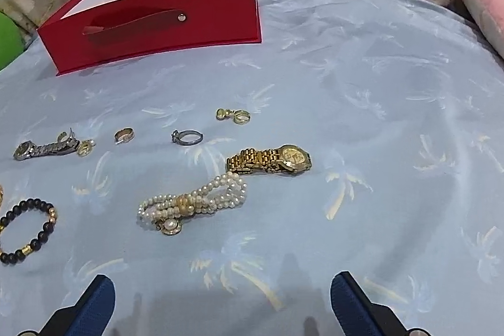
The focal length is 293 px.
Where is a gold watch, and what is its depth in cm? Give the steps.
Pixel: (269, 159)
Opposite edges: (226, 159), (311, 159)
Size in the image = 311 − 226 = 85 px
Real size ≈ 5.9 cm
Distance from the camera = focal length × real size / size in the image = 293 × 5.9 / 85 = 20.3 cm
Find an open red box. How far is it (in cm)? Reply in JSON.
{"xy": [151, 20], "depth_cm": 31.4}
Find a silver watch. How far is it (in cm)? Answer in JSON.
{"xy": [45, 149], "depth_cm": 24.5}
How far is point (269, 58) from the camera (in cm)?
31.0
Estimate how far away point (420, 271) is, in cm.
13.8
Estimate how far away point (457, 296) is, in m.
0.123
